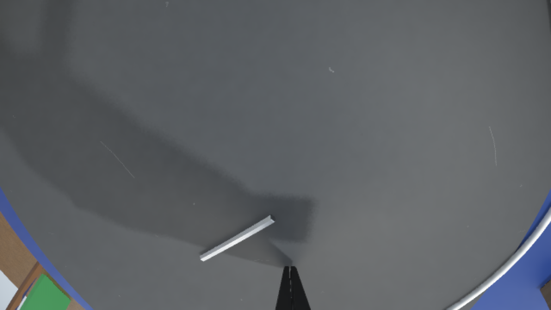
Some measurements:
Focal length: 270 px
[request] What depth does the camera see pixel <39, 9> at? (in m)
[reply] 0.063
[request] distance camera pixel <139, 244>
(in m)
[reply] 0.122
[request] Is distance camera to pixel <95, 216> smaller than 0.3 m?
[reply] yes
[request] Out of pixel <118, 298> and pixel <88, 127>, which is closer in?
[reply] pixel <88, 127>
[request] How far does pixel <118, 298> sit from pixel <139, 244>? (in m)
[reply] 0.099
